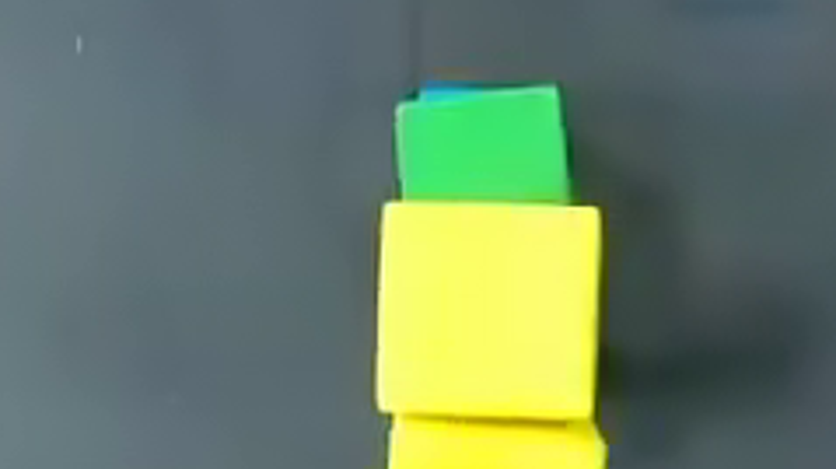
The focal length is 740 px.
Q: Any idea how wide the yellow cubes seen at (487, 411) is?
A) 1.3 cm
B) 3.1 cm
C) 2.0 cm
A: B
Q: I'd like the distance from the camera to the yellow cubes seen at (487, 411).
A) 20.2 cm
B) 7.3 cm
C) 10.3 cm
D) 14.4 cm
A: C
